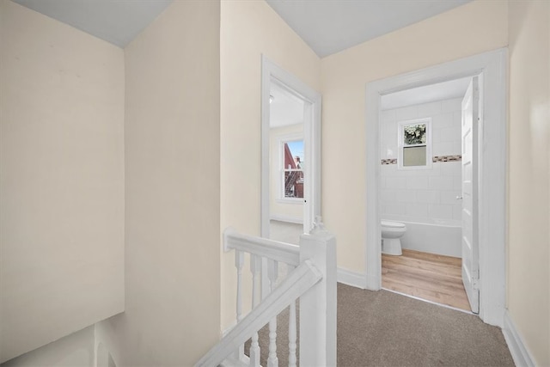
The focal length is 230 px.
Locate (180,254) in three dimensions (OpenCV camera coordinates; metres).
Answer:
(-0.70, 0.53, 1.68)

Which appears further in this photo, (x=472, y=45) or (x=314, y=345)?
(x=472, y=45)

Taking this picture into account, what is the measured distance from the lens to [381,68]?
2.12 meters

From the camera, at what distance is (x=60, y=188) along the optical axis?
74.4 inches

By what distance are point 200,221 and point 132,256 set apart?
114cm

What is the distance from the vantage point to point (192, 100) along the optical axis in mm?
1578

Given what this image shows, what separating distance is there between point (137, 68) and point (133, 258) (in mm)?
1763

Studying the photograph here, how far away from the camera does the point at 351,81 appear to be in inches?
90.4

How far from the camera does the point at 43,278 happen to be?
182 centimetres

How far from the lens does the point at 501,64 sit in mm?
1618

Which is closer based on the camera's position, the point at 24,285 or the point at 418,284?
the point at 24,285

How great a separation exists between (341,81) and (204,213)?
6.30 ft

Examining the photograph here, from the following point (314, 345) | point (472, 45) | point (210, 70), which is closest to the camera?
point (314, 345)

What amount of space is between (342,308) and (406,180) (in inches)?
123

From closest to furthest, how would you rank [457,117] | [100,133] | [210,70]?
[210,70]
[100,133]
[457,117]

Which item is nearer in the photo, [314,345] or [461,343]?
[314,345]

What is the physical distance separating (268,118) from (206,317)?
147 cm

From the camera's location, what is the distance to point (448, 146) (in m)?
3.76

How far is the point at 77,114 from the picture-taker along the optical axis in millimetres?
1969

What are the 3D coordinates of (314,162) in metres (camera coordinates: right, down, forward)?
(0.43, -0.23, 2.42)

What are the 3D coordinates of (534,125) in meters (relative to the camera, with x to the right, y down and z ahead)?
(1.39, -0.31, 1.21)

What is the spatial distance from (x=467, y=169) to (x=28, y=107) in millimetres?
3714

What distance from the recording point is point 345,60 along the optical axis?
2.33 meters
